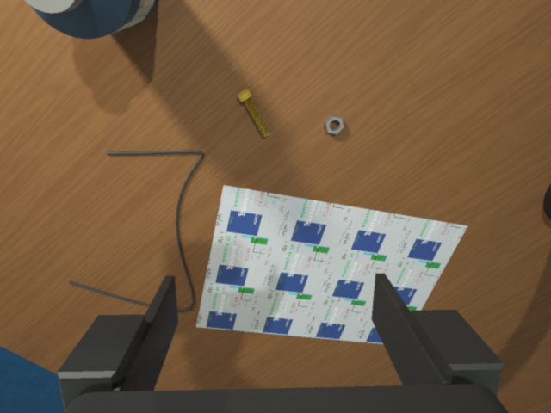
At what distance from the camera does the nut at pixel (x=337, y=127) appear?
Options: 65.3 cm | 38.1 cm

38.1 cm

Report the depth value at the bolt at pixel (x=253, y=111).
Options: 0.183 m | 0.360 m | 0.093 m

0.360 m

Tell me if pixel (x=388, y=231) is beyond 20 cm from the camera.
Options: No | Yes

Yes

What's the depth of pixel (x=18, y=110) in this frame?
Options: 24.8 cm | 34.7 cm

34.7 cm

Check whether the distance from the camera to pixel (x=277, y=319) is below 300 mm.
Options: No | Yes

No

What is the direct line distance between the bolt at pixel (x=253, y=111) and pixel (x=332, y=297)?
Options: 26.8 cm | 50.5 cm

26.8 cm

